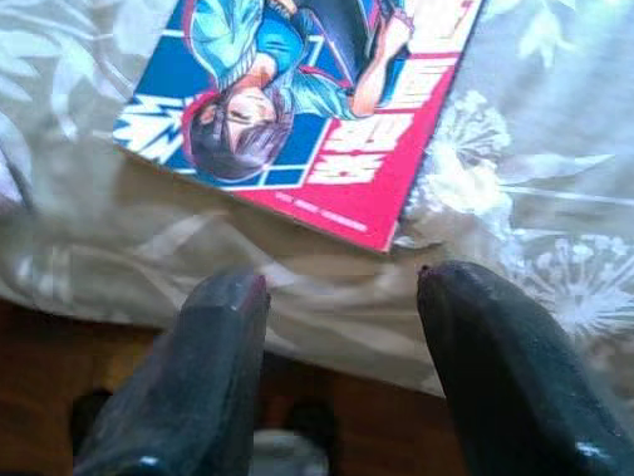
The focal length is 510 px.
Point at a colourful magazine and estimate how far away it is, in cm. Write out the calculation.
Pixel: (290, 92)
Edges: (177, 4), (441, 104)
Span in pixels = sqrt((441 - 177)^2 + (104 - 4)^2) = 282 px
Real span: about 14.4 cm
Depth = focal length * real span / span in pixels = 510 * 14.4 / 282 = 26.0 cm
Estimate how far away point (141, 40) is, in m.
0.266
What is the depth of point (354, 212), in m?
0.251
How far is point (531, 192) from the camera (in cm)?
26.2
